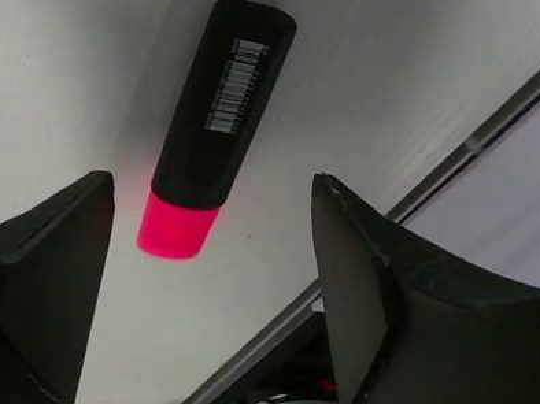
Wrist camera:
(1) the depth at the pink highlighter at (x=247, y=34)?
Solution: 14.4 cm
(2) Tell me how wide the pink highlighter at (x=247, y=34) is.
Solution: 2.5 cm
